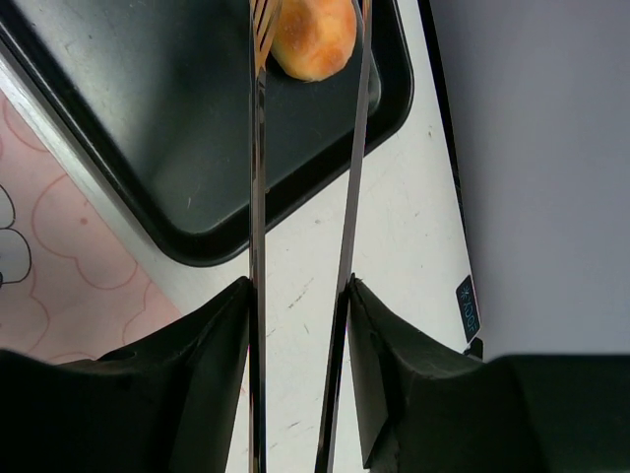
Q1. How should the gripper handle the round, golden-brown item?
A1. Gently, to avoid crushing it

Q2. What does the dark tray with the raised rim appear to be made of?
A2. Dark coated metal

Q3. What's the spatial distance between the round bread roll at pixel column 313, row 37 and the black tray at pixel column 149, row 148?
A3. 0.120 meters

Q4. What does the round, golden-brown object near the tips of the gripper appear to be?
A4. A bread roll

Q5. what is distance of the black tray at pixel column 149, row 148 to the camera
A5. 0.225 meters

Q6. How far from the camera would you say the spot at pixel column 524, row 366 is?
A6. 0.034 meters

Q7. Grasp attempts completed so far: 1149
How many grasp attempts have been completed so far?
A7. A total of 1149 grasp attempts have been completed so far.

